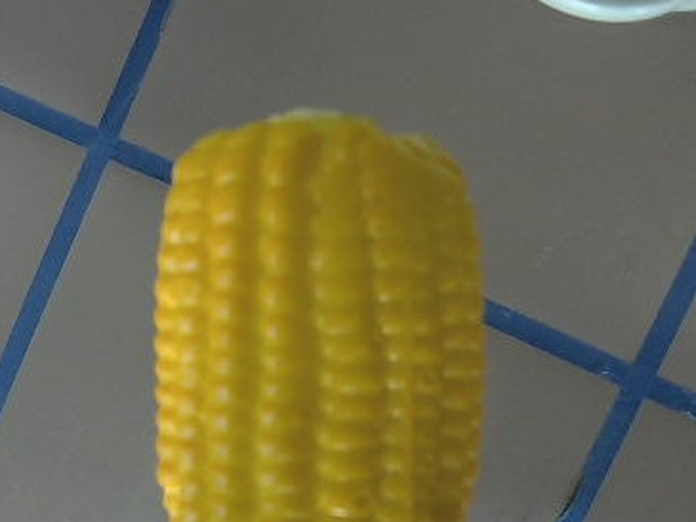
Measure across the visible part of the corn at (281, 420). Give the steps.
True span ~ 5.0 cm
Edge pixels: (159, 420), (479, 420)
Span in the image = 479 - 159 = 320 px
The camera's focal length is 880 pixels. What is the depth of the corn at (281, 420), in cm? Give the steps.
Depth = focal length * true span / span in the image = 880 * 5.0 / 320 = 13.8 cm
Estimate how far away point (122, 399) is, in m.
0.374
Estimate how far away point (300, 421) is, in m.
0.130
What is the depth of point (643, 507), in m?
0.352
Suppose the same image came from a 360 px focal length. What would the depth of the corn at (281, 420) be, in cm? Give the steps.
Depth = focal length * true span / span in the image = 360 * 5.0 / 320 = 5.6 cm
